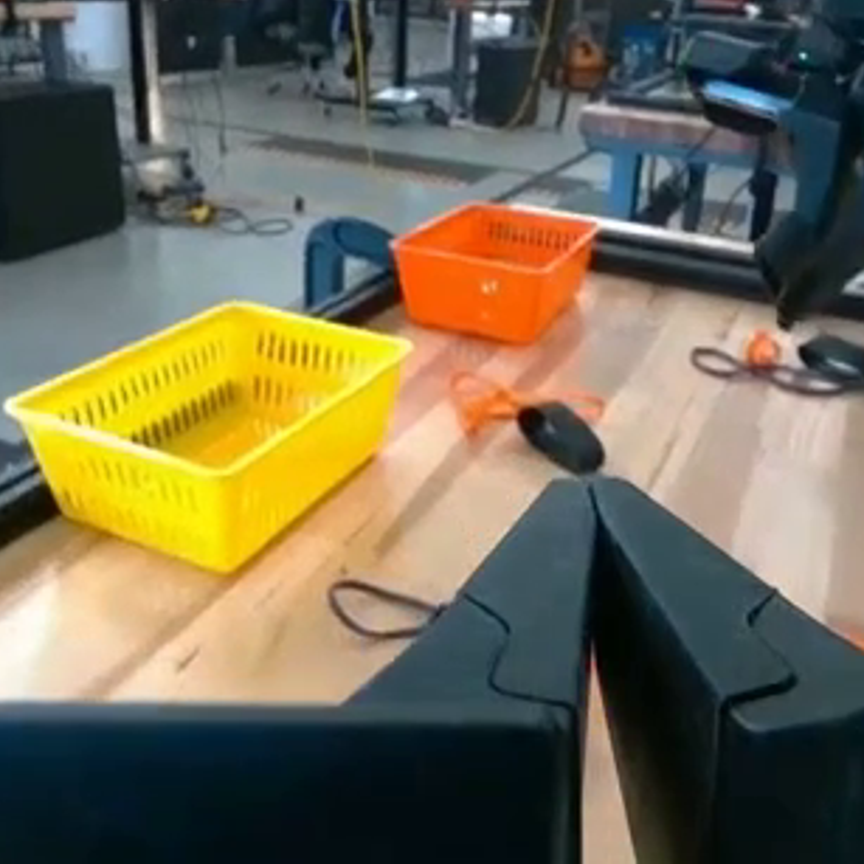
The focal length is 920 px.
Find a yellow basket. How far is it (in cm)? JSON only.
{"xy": [204, 432], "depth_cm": 46.4}
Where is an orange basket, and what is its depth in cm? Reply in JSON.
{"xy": [479, 274], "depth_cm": 61.0}
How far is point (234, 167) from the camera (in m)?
4.716
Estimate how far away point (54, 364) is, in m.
2.521
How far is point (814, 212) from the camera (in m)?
0.362
